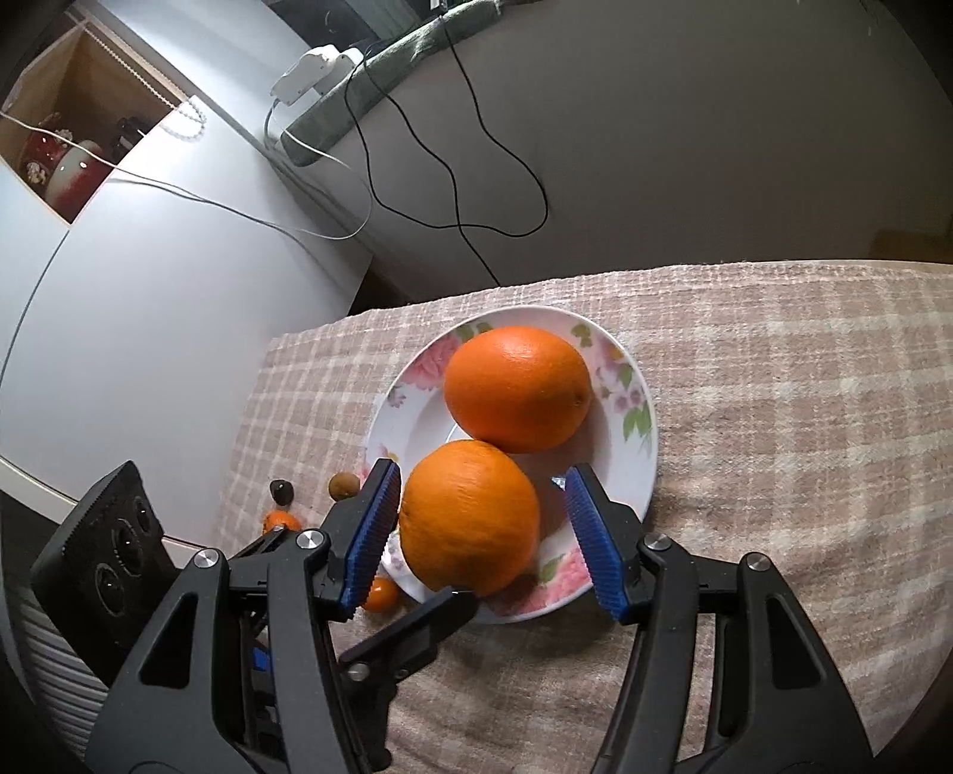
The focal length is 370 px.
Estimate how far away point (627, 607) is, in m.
0.06
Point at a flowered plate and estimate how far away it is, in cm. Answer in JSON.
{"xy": [617, 439], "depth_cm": 16.5}
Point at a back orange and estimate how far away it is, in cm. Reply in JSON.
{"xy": [517, 388], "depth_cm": 15.5}
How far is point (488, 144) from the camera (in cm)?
42.1
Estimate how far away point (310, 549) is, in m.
0.07
